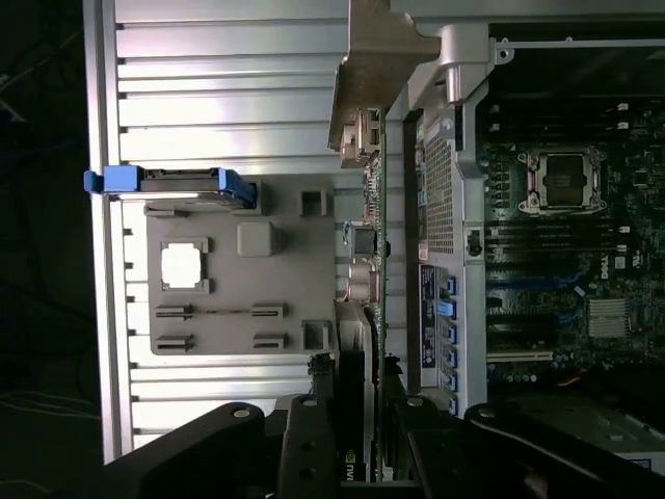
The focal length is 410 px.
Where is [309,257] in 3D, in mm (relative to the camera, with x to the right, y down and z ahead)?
(-26, 3, 479)

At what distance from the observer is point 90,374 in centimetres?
132.6

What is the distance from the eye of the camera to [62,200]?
4.285 ft

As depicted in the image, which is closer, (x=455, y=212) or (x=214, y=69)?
(x=455, y=212)

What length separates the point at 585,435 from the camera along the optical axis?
36.1cm

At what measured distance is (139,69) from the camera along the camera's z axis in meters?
0.478

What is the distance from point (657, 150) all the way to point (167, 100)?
1.868 feet

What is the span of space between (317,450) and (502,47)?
1.085ft

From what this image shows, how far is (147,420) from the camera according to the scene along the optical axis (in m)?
0.492

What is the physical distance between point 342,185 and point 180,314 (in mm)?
234

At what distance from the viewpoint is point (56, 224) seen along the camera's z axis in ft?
4.293

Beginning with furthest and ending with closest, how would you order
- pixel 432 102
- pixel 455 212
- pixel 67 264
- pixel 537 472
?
pixel 67 264, pixel 432 102, pixel 455 212, pixel 537 472

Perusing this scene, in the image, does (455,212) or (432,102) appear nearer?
(455,212)

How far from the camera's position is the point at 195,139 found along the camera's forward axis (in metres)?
0.480

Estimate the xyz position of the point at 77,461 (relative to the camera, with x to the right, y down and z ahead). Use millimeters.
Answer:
(-849, 690, 1352)

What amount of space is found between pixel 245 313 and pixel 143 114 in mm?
264

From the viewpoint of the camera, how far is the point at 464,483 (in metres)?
0.072

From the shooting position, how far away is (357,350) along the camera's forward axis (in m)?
0.135

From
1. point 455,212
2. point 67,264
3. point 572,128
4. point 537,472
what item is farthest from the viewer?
point 67,264

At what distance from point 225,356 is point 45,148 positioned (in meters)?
1.235

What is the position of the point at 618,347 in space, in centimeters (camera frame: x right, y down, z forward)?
(33.4, 10.8, 47.0)

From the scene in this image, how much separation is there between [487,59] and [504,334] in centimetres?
29.8

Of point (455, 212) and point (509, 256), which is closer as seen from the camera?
point (455, 212)
